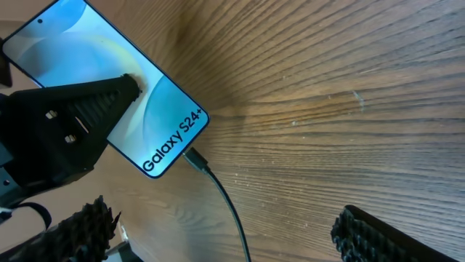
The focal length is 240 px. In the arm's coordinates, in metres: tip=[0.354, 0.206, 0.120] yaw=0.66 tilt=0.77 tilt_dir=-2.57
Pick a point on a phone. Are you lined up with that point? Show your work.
Phone: pixel (68, 48)
Spot straight below the gripper: (348, 132)
Gap right in the picture ≈ -0.182 m
Gap up in the picture ≈ 0.060 m
Picture right, in the arm's axes = (cos(yaw), sin(yaw)) = (cos(0.66), sin(0.66)) = (0.790, 0.613)
Picture up, in the arm's axes = (-sin(yaw), cos(yaw)) = (-0.613, 0.790)
Move = gap right × picture right + gap up × picture up = -0.182 × (0.790, 0.613) + 0.060 × (-0.613, 0.790) = (-0.181, -0.064) m
Goal = tip + move = (0.354, 0.206) + (-0.181, -0.064) = (0.173, 0.142) m
Distance to move = √((-0.181)² + (-0.064)²) = 0.192 m
Lined up (within 0.02 m)? 0.192 ≥ 0.02, so no
